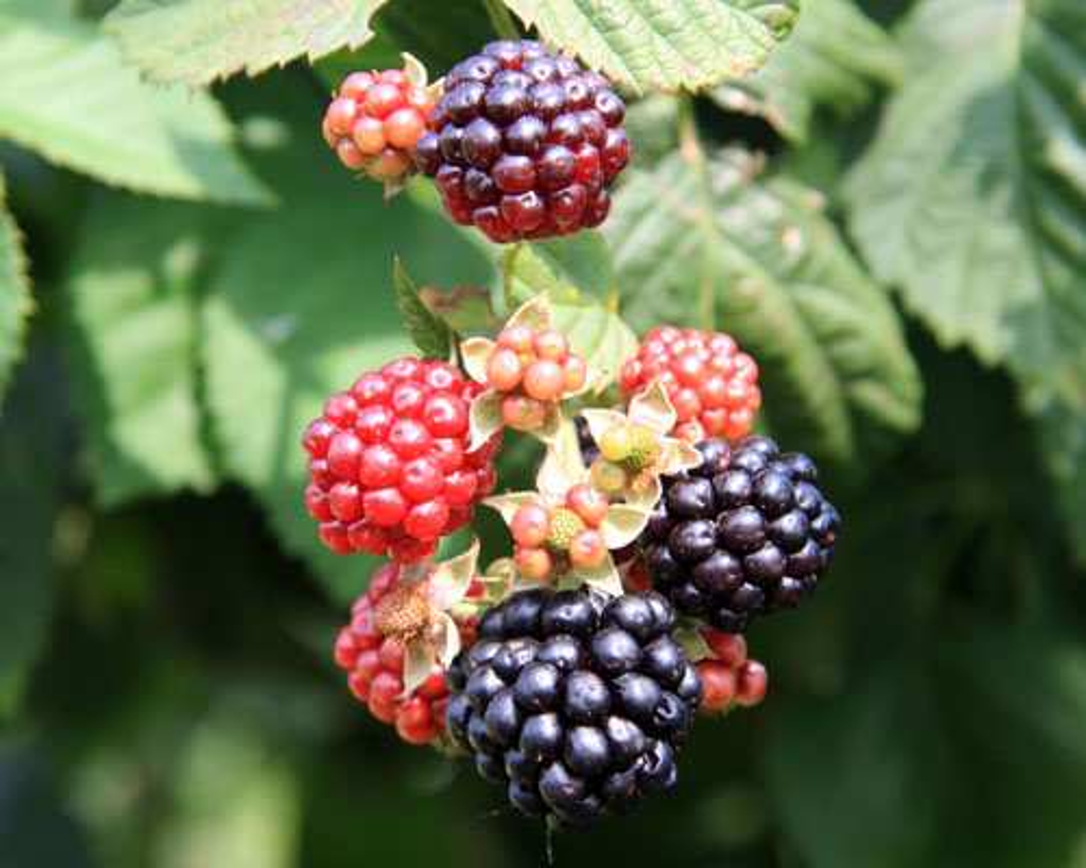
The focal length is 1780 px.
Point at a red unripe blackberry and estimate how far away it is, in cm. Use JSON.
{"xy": [524, 144], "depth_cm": 15.1}
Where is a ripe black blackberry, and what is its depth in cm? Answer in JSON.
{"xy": [574, 701], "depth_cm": 14.7}
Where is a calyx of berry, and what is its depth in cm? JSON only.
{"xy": [572, 524], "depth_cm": 15.2}
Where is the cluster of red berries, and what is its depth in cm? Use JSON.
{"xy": [398, 461], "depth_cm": 15.1}
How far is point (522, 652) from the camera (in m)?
0.15
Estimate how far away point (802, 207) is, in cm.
20.4
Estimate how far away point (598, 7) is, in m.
0.16
